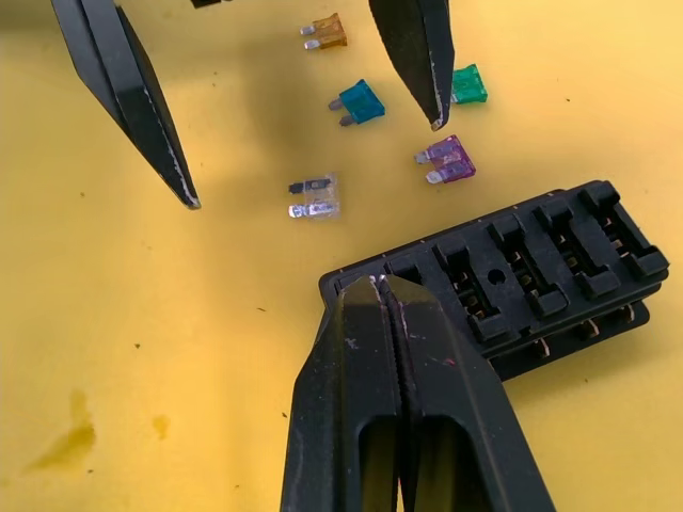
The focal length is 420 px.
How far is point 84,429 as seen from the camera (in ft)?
0.431

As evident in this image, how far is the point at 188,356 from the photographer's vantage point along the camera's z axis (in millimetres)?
139

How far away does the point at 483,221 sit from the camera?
130 mm

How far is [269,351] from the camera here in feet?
0.458

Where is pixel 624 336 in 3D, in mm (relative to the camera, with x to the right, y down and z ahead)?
(92, 28, 139)

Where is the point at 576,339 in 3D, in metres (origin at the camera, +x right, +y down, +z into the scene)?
(0.071, 0.027, 0.129)

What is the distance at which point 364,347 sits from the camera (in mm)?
67

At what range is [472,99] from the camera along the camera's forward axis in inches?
6.88

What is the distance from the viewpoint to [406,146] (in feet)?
0.560

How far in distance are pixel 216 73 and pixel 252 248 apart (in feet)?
0.284

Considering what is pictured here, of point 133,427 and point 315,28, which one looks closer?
point 133,427

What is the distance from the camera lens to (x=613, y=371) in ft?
0.445

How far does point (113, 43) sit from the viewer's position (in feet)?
0.339

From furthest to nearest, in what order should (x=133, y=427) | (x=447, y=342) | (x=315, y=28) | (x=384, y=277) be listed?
(x=315, y=28)
(x=133, y=427)
(x=384, y=277)
(x=447, y=342)

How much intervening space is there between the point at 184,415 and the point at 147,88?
9.6cm

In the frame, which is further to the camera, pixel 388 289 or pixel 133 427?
pixel 133 427

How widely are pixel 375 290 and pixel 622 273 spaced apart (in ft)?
0.261

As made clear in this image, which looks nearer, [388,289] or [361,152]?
[388,289]

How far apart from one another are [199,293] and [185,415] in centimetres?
3.9

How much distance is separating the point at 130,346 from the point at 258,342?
43mm

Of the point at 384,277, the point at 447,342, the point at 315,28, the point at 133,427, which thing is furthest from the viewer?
the point at 315,28

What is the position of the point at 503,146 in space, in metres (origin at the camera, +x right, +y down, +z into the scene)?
(0.063, -0.042, 0.170)

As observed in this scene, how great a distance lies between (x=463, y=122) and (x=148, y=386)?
15.2 centimetres
